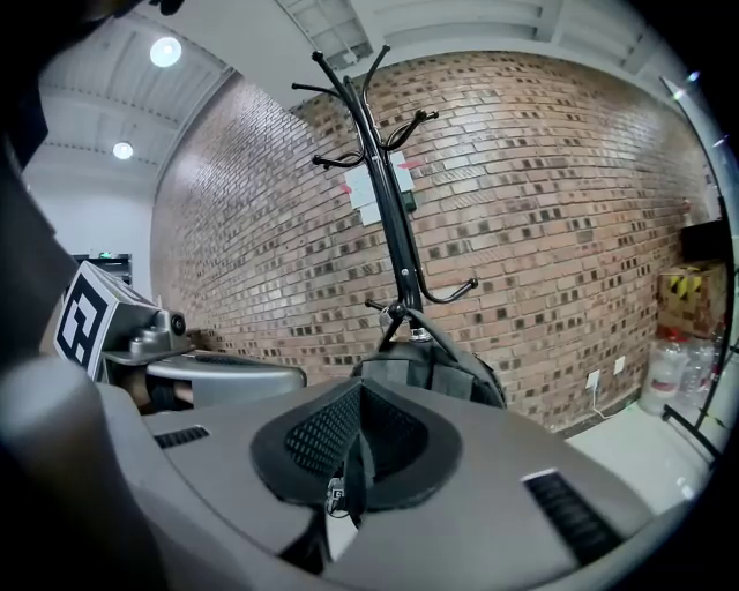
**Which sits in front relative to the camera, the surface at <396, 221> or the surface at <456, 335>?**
The surface at <396, 221>.

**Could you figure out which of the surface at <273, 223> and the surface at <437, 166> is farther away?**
The surface at <273, 223>.

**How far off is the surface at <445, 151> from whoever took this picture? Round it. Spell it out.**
Sixty-one centimetres.

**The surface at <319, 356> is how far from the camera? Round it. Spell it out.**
Ninety-two centimetres.

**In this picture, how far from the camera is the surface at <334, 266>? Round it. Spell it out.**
Eighty-three centimetres.

